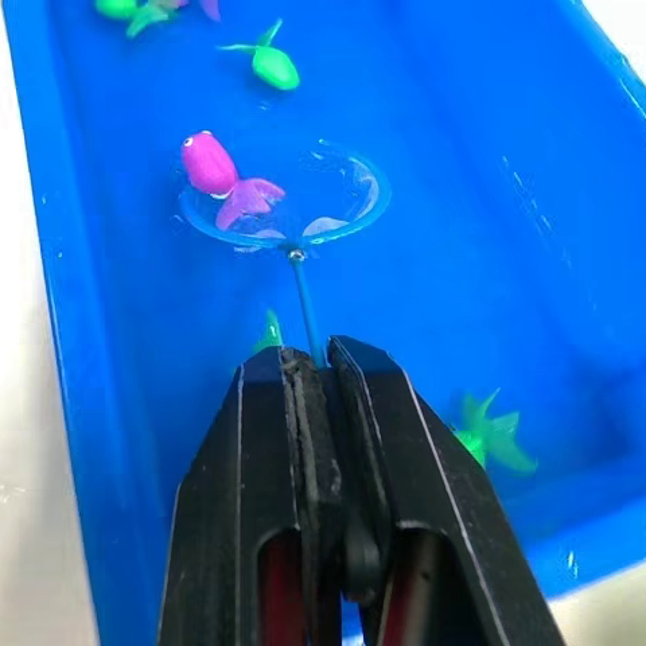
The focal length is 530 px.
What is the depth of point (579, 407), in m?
0.186
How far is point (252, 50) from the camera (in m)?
0.238
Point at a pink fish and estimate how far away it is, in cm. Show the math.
Position in the image: (214, 168)
Opposite edges: (182, 155), (256, 213)
Span in pixels = √((256 - 182)² + (213 - 155)²) = 94 px
Actual span ≈ 3.3 cm
Depth = focal length × actual span / span in pixels = 530 × 3.3 / 94 = 18.6 cm
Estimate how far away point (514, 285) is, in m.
0.205
